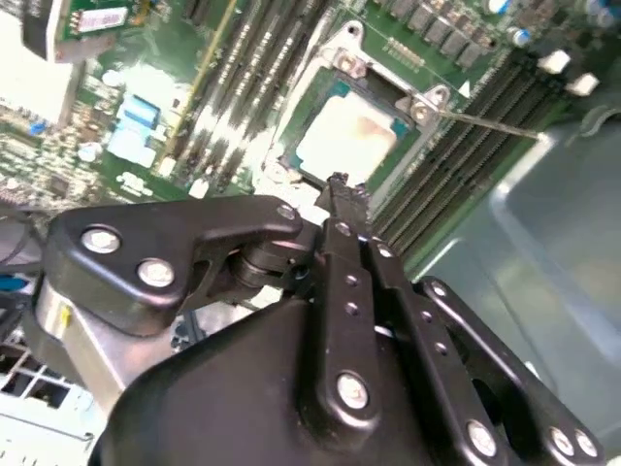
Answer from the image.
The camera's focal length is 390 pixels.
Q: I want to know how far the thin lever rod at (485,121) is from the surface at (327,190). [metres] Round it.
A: Best guess: 0.11 m.
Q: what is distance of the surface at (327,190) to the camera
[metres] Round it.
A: 0.16 m or so.
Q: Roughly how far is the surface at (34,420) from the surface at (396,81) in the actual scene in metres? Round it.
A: Around 0.28 m.
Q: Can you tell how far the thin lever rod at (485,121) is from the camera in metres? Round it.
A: It's roughly 0.21 m from the lens.
